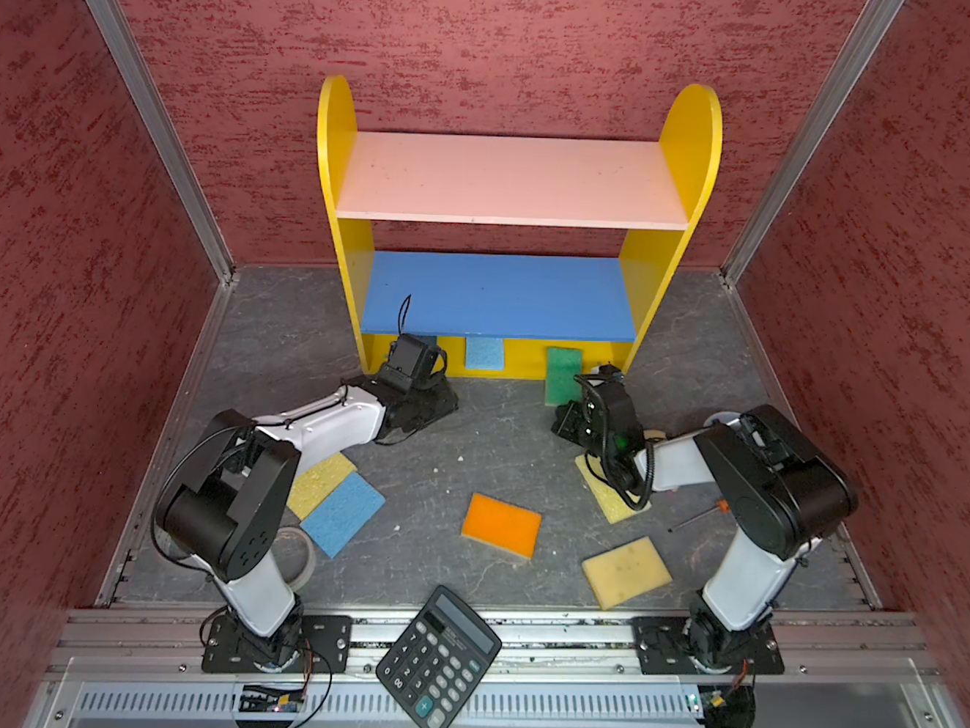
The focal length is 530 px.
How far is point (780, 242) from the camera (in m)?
1.111
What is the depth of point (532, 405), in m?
1.009
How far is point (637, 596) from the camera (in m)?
0.788
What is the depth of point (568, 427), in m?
0.893
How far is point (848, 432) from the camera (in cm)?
90.6
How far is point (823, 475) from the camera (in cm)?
50.4
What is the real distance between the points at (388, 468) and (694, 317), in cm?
72.9
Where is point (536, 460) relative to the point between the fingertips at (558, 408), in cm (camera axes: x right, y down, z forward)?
-5.0, 8.1, -6.0
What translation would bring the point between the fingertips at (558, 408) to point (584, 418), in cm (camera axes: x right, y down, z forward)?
2.1, -0.2, -11.5
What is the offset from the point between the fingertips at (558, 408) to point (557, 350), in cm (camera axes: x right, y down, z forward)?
0.9, -10.6, 5.3
